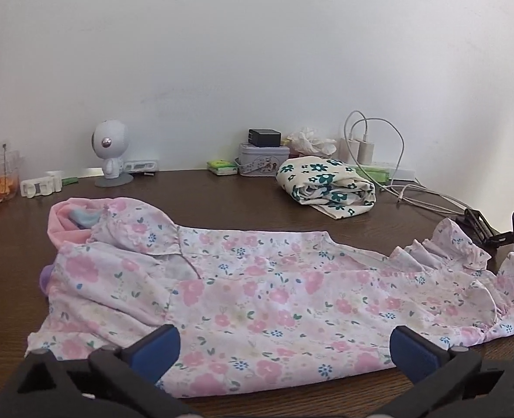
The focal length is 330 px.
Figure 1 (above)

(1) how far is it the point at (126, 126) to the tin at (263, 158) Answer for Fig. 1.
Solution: 12.8 in.
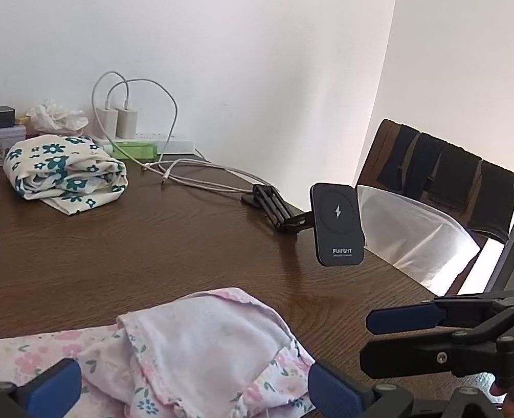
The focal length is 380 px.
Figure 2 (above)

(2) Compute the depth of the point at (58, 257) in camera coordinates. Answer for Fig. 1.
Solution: 8.9 in.
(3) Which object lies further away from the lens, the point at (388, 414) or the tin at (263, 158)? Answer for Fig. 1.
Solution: The tin at (263, 158).
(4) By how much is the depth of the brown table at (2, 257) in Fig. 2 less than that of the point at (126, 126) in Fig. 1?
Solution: 15.2 in.
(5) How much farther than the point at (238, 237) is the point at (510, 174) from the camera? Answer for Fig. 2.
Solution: 11.4 in.
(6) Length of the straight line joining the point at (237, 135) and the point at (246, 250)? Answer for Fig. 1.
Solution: 17.1 in.
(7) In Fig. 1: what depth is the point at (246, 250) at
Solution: 14.5 in.
